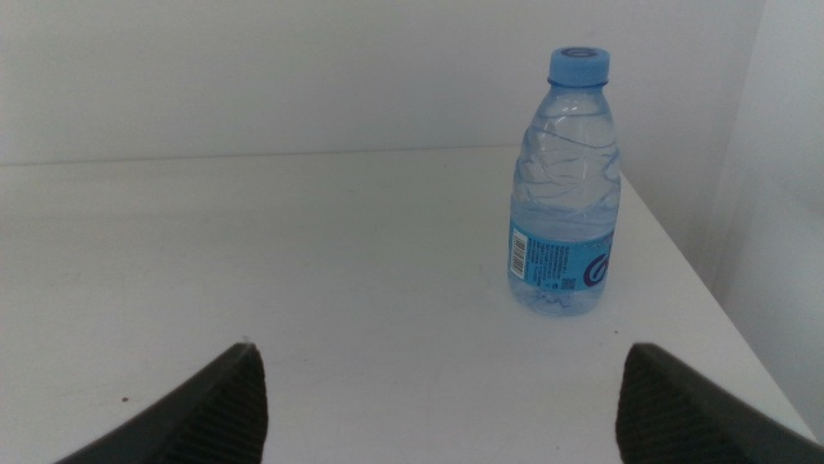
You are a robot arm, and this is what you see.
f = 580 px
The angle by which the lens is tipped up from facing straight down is 60°.
